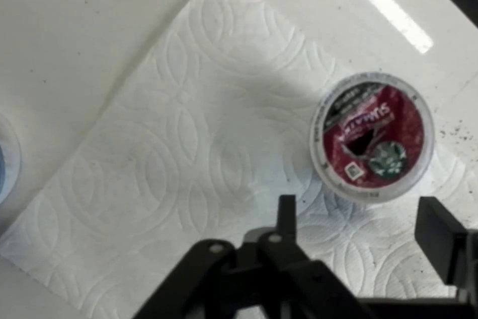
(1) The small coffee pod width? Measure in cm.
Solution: roughly 4.8 cm
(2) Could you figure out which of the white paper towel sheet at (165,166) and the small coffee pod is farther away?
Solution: the white paper towel sheet
